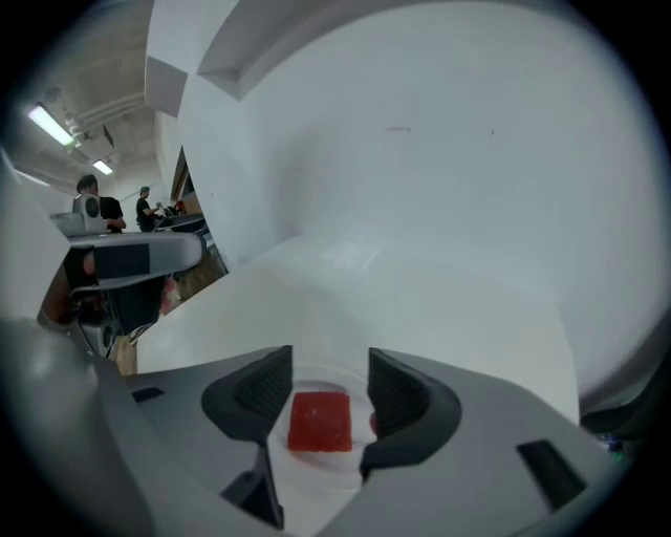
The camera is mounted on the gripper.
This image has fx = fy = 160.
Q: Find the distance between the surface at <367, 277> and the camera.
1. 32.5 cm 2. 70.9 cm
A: 1
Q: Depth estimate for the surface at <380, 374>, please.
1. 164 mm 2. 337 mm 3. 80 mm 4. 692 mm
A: 3
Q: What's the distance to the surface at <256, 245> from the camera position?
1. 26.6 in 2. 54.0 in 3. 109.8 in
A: 1
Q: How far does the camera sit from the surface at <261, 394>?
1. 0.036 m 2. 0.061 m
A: 2
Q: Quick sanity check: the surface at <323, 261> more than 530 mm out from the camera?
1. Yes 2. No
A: 2
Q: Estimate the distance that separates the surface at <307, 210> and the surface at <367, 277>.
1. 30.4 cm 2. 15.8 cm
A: 1
